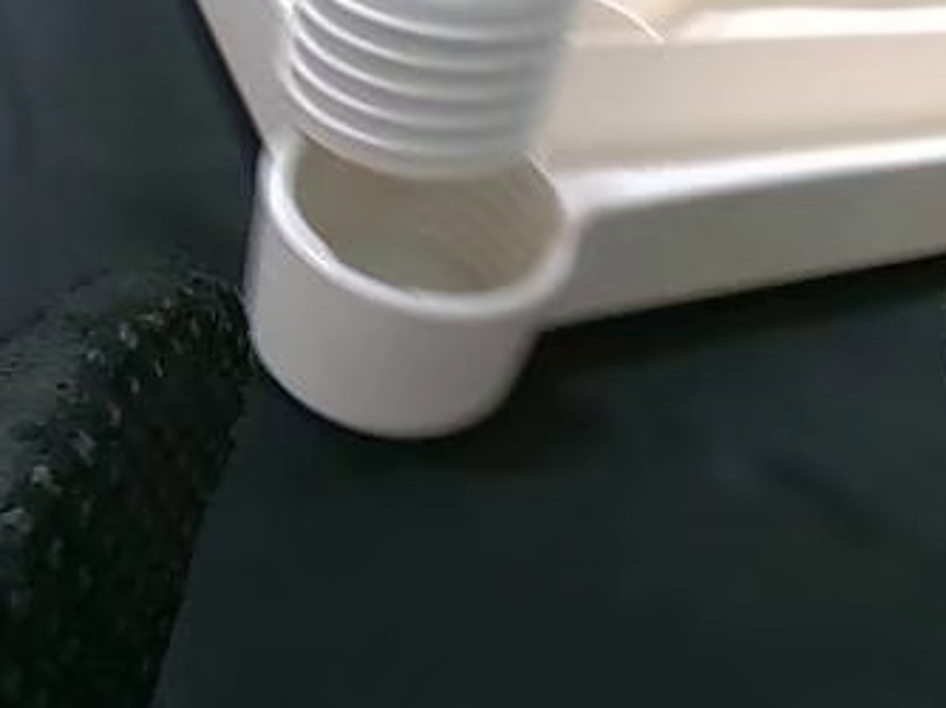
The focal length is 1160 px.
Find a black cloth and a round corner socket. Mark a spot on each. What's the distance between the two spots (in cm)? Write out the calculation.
Black cloth: pixel (709, 613), depth ≈ 18.6 cm
Round corner socket: pixel (400, 293), depth ≈ 17.8 cm
Difference across the image ≈ 7.1 cm
Depth difference = 18.6 - 17.8 = 0.8 cm
Straight-line distance = √(difference across the image² + depth difference²) = √(7.1² + 0.8²) = 7.1 cm
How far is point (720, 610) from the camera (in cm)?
18.6
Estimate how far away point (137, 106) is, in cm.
24.1
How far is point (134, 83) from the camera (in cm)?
24.7
